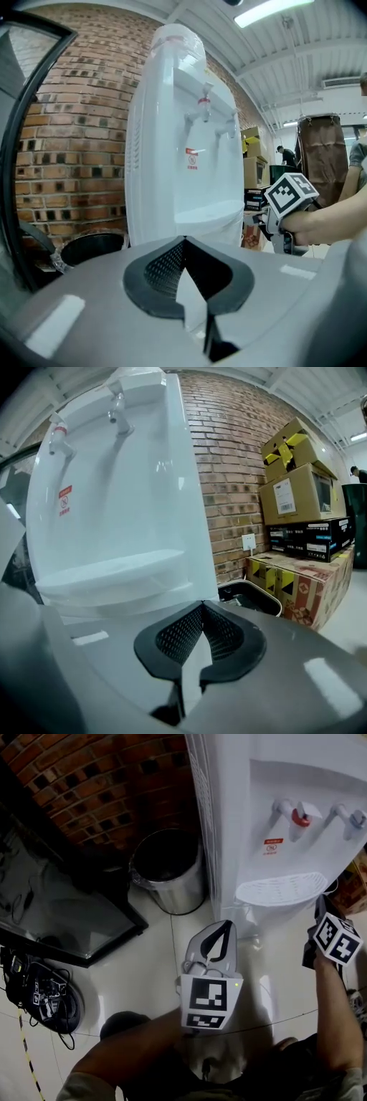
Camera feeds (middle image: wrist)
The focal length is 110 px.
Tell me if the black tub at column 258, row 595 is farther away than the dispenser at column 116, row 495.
yes
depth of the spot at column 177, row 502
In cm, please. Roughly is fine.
11 cm
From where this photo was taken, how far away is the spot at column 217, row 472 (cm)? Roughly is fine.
48 cm
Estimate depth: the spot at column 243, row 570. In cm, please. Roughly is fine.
54 cm
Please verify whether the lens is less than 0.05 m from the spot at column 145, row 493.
no
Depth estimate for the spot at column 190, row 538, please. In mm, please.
108 mm
